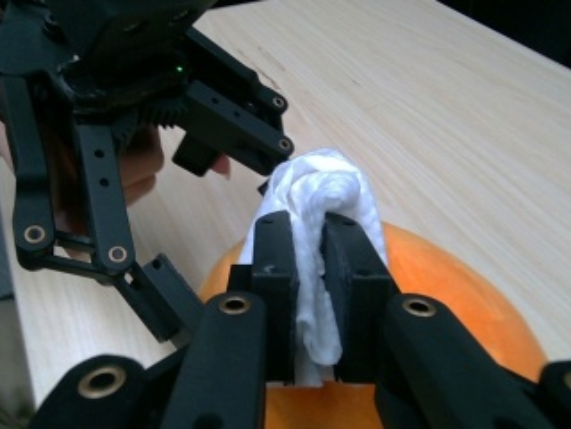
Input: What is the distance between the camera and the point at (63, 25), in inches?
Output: The point at (63, 25) sits about 4.5 inches away.
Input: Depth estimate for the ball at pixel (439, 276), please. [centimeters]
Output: It's about 11.4 centimeters away.
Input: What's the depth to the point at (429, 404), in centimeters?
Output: Somewhere near 5.2 centimeters.
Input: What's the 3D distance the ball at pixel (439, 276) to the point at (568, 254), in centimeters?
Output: About 23.5 centimeters, straight-line.
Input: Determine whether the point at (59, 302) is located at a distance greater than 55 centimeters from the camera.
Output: no
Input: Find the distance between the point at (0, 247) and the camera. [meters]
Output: Roughly 1.010 meters from the viewpoint.
